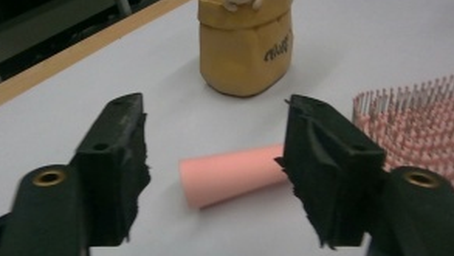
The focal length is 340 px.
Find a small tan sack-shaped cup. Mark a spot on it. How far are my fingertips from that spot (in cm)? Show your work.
Where the fingertips would meet: at (224, 154), depth ~ 11.2 cm
Small tan sack-shaped cup: at (247, 38), depth ~ 25.0 cm
Ahead = object depth - fingertip depth = 25.0 - 11.2 = 13.8 cm
Right of the fingertips ~ 3.0 cm
Down from the fingertips ~ -7.8 cm
Distance = sqrt(ahead**2 + right**2 + down**2) = sqrt(13.8**2 + 3.0**2 + (-7.8)**2) = 16.1 cm
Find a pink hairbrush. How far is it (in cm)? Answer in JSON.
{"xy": [443, 123], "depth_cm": 22.3}
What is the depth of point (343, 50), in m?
0.312
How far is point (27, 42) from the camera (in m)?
1.559
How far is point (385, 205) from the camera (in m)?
0.073
